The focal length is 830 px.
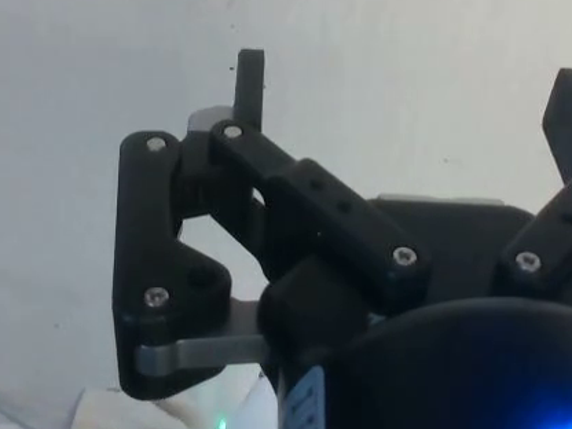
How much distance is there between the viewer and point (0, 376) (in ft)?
2.75

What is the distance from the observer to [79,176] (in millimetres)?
636

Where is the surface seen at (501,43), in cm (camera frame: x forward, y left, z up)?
(54.1, -14.0, 11.2)

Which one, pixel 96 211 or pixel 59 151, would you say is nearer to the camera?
pixel 59 151

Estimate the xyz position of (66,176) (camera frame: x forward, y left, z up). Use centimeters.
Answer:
(63.6, 16.6, 2.9)

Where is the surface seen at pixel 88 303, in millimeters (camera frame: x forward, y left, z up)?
(750, 175, -79)

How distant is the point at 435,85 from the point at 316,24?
0.10 meters

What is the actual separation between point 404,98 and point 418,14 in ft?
0.22

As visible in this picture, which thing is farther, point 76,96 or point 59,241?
point 59,241

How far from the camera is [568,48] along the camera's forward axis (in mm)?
544

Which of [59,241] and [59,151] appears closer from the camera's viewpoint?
[59,151]

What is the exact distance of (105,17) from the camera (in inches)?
20.94

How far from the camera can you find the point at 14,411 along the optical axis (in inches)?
34.91

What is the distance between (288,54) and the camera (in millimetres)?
550

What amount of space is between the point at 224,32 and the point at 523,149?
235 mm

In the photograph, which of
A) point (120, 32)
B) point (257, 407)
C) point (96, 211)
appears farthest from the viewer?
point (257, 407)

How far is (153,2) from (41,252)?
0.886ft

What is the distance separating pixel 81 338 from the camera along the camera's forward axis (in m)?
0.79

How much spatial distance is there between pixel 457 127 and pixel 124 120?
9.33 inches

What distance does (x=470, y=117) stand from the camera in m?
0.59

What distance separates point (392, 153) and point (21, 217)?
298 millimetres

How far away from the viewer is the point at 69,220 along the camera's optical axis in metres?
0.67

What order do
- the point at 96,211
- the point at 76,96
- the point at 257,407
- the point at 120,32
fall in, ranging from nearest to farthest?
1. the point at 120,32
2. the point at 76,96
3. the point at 96,211
4. the point at 257,407
